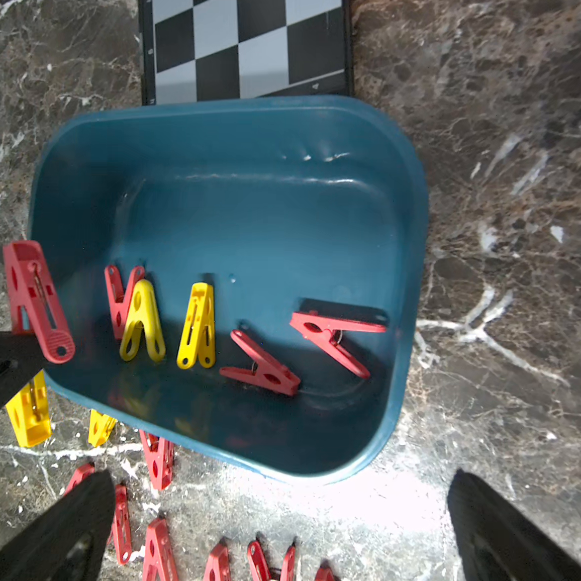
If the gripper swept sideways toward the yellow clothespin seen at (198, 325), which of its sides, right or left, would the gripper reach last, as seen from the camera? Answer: left
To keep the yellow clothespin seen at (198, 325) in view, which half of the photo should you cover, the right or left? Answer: right
